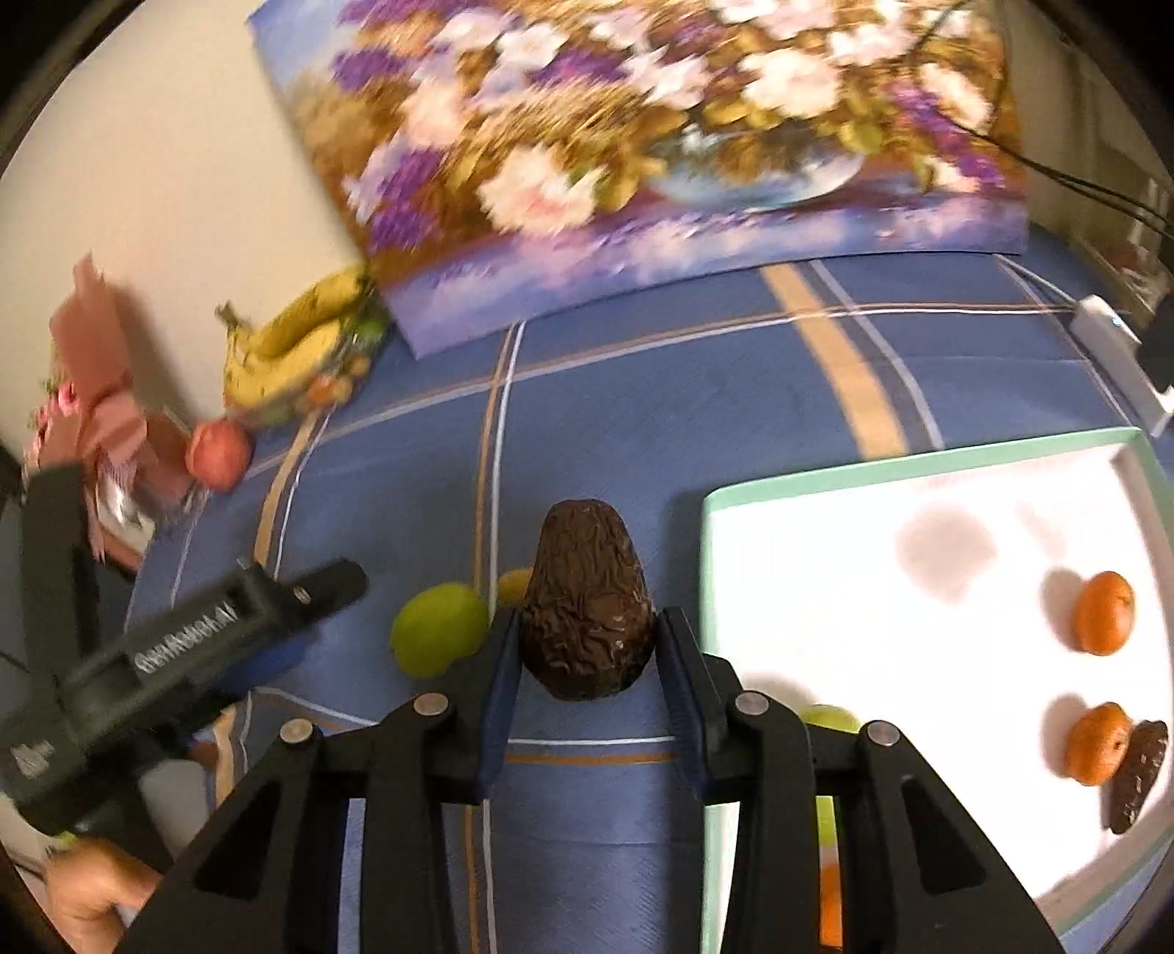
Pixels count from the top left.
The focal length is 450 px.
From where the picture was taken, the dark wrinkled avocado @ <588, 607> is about 11 cm away.
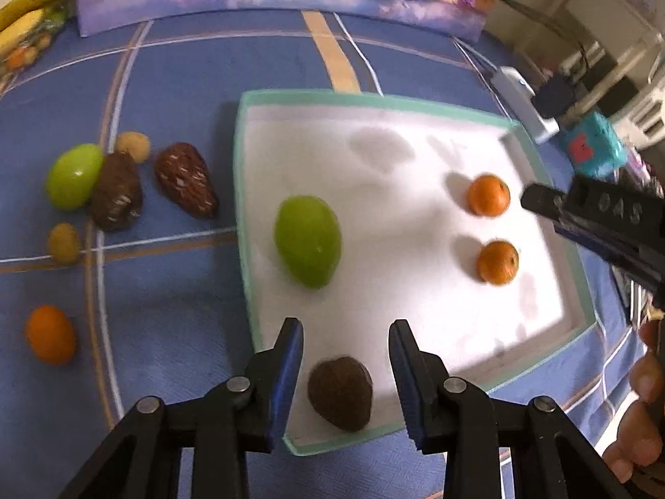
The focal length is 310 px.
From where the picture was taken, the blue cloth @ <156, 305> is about 16 cm away.
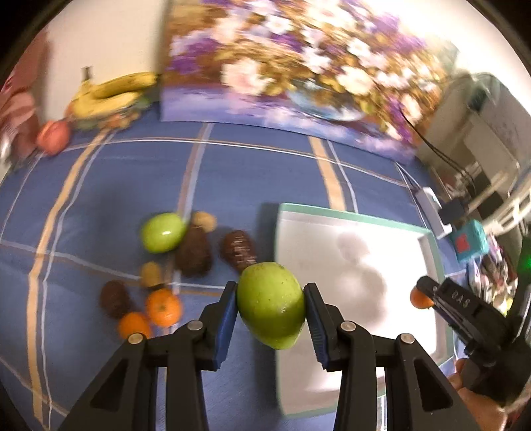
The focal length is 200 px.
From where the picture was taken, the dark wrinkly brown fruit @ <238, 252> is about 20 cm away.
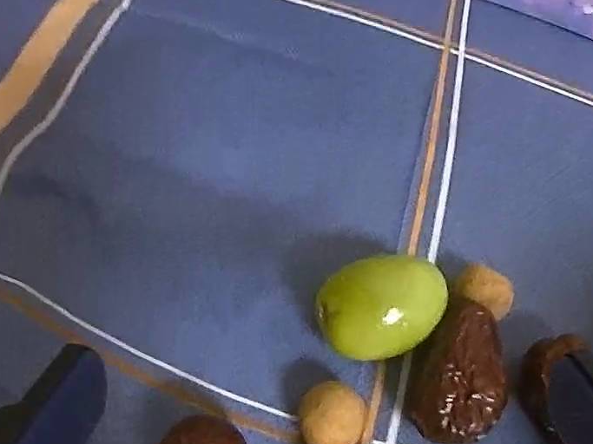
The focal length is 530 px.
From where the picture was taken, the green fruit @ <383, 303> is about 19 cm away.
